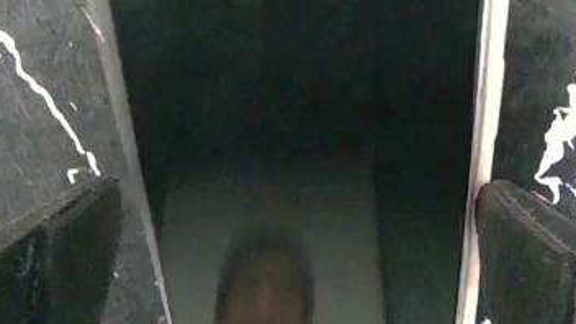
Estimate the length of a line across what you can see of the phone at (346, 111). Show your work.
Real size ≈ 8.5 cm
Edge pixels: (109, 90), (495, 125)
Size in pixels = √((495 - 109)² + (125 - 90)²) = 388 px
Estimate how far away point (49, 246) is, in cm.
11.2
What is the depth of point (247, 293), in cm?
17.5
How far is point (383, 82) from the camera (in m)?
0.145
